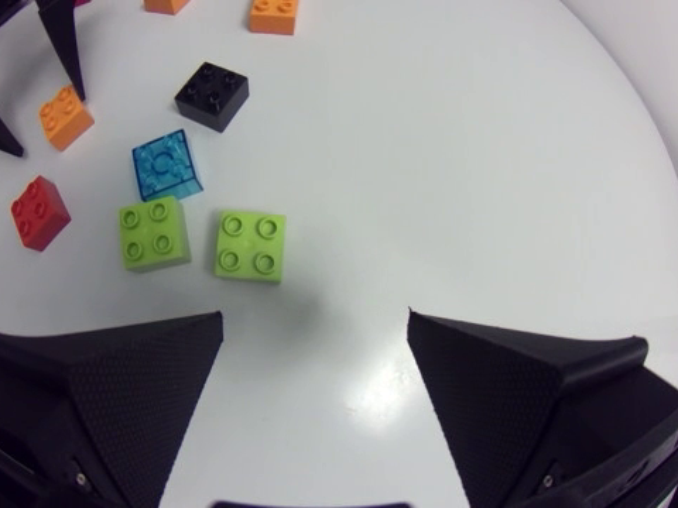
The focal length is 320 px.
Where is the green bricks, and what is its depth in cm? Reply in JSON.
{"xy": [250, 243], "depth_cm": 14.4}
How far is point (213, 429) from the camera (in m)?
0.14
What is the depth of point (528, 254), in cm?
18.8
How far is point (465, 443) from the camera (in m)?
0.07
